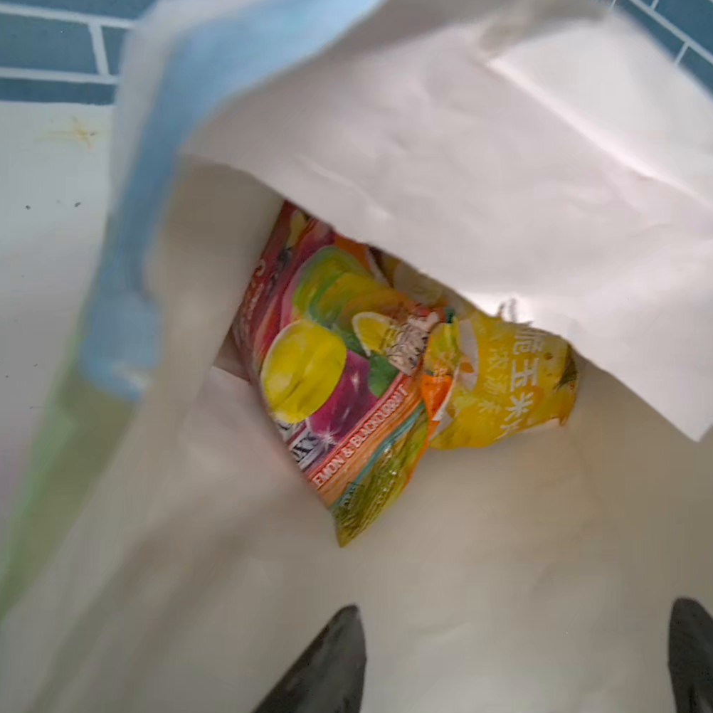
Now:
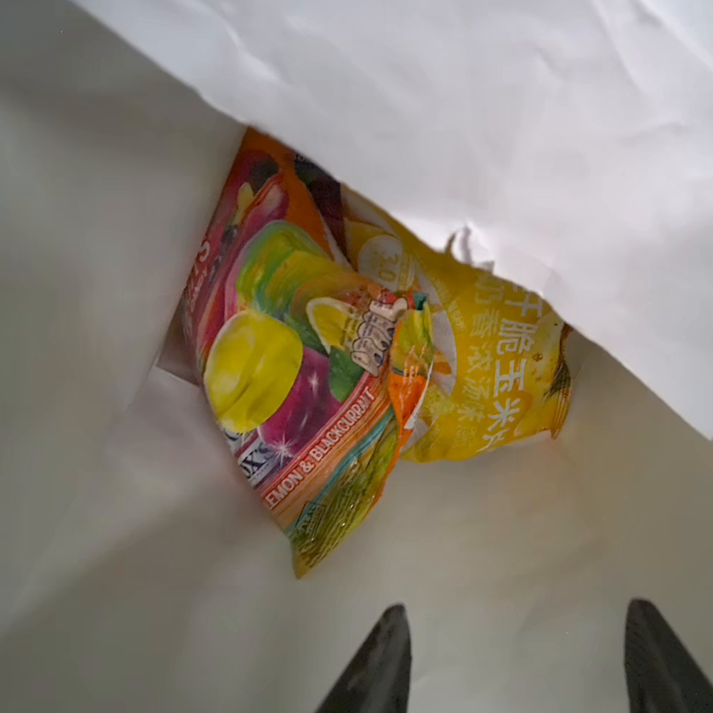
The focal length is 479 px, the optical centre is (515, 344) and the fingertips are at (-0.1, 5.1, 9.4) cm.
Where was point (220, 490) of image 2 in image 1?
[273, 473]
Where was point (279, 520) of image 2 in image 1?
[324, 498]
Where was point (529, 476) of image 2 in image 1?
[540, 459]
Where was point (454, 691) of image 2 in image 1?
[475, 642]
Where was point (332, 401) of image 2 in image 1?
[370, 397]
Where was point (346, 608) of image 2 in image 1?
[383, 573]
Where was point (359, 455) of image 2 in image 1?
[393, 442]
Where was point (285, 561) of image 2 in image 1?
[330, 533]
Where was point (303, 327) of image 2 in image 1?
[348, 334]
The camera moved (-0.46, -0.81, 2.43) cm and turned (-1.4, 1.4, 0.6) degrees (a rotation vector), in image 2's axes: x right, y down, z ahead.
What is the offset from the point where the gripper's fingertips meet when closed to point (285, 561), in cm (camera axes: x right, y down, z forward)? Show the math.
Match in image 1: (330, 533)
Lens distortion: small
Corrected for the turn = (330, 533) rotated by (1.4, -1.4, -0.6) degrees = (320, 523)
Shift in y = 523 - 561 = -38 px
Pixels from centre = 523 - 344 = 179 px
Depth = (focal length · move down - pixels from centre · move ahead) / shift = (479 · (-0.81) - 179 · 2.43) / (-38) = (-387.99 - 434.97) / (-38) = -822.96 / (-38) = 21.7 cm
Right of the camera ≈ -10.4 cm
Down from the camera ≈ 9.1 cm
Offset = (right, down, depth) - fingertips = (-10.4, 9.1, 21.7) - (-0.1, 5.1, 9.4) = (-10.3, 4.0, 12.3) cm
Between the fingers? no
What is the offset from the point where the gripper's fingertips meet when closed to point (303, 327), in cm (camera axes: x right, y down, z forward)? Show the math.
Match in image 1: (348, 334)
Lens distortion: small, but non-square pixels can throw off triangulation
Depth by eye ≈ 19.6 cm
Right of the camera = (x - centre x) · depth / focal length = (303 - 515) · 19.6 / 479 = -8.7 cm
Down from the camera = (y - centre y) · depth / focal length = (327 - 344) · 19.6 / 479 = -0.7 cm
Offset = (right, down, depth) - fingertips = (-8.7, -0.7, 19.6) - (-0.1, 5.1, 9.4) = (-8.6, -5.8, 10.2) cm
Between the fingers? no
